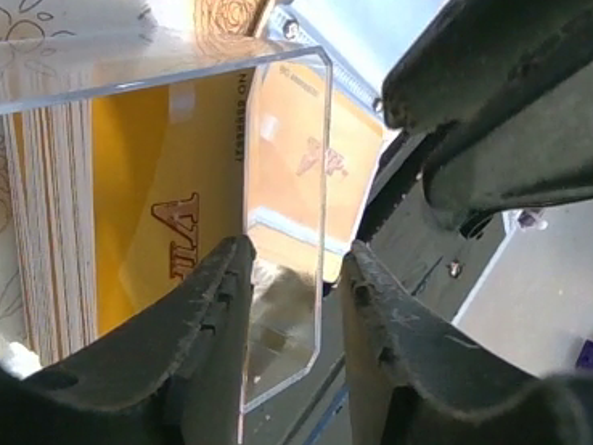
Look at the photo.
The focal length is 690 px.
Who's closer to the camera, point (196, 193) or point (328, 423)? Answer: Point (196, 193).
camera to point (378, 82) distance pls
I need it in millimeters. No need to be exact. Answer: ~305 mm.
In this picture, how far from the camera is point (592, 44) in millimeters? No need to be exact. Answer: ~95 mm.
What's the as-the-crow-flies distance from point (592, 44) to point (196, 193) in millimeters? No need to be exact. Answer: ~114 mm.
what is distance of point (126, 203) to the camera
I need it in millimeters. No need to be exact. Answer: ~181 mm.
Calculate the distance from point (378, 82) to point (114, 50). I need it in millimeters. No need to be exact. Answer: ~152 mm.
